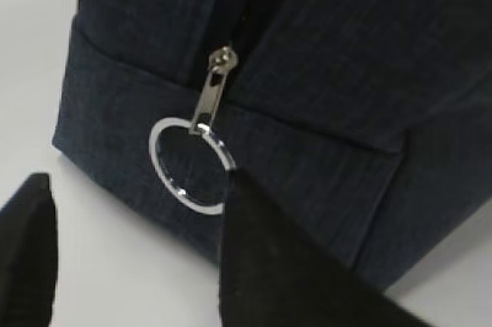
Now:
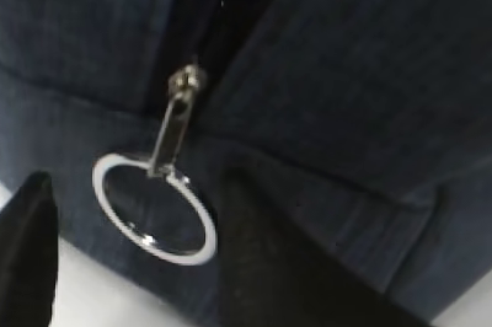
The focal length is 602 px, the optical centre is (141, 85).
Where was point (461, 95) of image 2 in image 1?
[413, 59]
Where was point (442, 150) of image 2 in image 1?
[403, 102]
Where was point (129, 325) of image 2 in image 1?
[163, 270]
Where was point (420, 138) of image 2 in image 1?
[387, 93]
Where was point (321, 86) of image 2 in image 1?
[319, 55]
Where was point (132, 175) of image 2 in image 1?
[178, 134]
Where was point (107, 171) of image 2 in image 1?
[160, 132]
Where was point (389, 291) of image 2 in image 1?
[371, 229]
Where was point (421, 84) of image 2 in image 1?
[386, 51]
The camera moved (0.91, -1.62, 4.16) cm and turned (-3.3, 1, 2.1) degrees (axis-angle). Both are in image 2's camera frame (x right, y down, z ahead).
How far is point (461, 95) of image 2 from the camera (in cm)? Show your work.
Match in image 1: (413, 59)
Lens distortion: small
Corrected for the turn = (413, 59) rotated by (3.3, -1, -2.1) degrees = (400, 15)
Parallax in y = 15 - 95 = -80 px
Pixels from centre = 15 - 85 = -70 px
Depth = (focal length * move down - pixels from centre * move ahead) / parallax = (602 * (-1.62) - (-70) * 4.16) / (-80) = (-975.24 - (-291.2)) / (-80) = -684.04 / (-80) = 8.6 cm
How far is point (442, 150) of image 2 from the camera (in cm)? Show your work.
Match in image 1: (403, 102)
Lens distortion: small
Corrected for the turn = (403, 102) rotated by (3.3, -1, -2.1) degrees = (391, 58)
Parallax in y = 58 - 150 = -92 px
Pixels from centre = 58 - 85 = -27 px
Depth = (focal length * move down - pixels from centre * move ahead) / parallax = (602 * (-1.62) - (-27) * 4.16) / (-92) = (-975.24 - (-112.32)) / (-92) = -862.92 / (-92) = 9.4 cm
